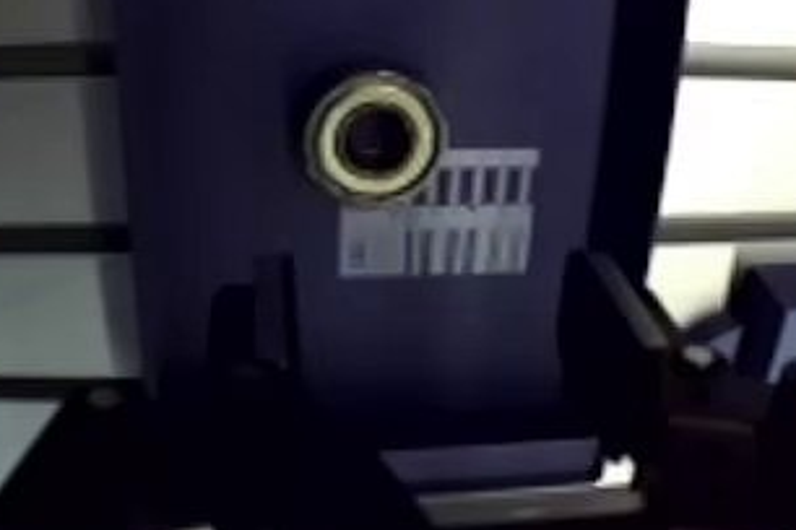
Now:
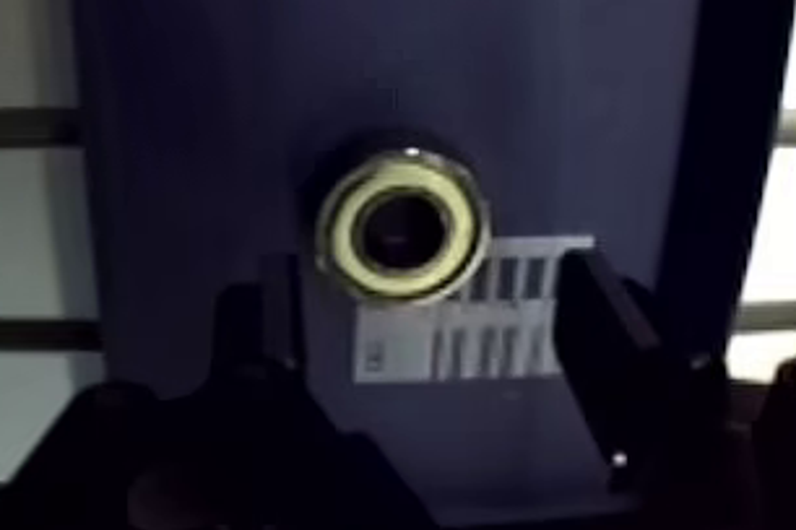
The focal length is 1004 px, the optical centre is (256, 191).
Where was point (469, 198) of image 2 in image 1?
[430, 112]
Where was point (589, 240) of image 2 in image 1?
[535, 154]
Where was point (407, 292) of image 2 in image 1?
[380, 192]
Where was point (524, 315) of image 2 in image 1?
[482, 219]
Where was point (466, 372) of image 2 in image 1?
[435, 269]
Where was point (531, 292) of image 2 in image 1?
[487, 198]
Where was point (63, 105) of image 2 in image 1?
[100, 40]
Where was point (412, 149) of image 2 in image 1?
[383, 71]
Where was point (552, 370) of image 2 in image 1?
[510, 268]
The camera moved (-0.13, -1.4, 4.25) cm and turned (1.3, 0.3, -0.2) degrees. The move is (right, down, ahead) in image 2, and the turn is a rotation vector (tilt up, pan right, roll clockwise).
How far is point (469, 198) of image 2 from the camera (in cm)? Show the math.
Same point in image 1: (430, 112)
Lens distortion: small
Without the rotation = (430, 112) rotated by (-1.3, -0.3, 0.2) degrees = (425, 136)
Parallax in y = 136 - 198 = -62 px
Pixels from centre = 136 - 191 = -55 px
Depth = (focal length · move down - pixels from centre · move ahead) / parallax = (1004 · (-1.4) - (-55) · 4.25) / (-62) = (-1405.6 - (-233.75)) / (-62) = -1171.85 / (-62) = 18.9 cm
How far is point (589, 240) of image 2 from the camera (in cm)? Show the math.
Same point in image 1: (535, 154)
Lens distortion: too large to triangulate
Depth by eye ≈ 20.2 cm
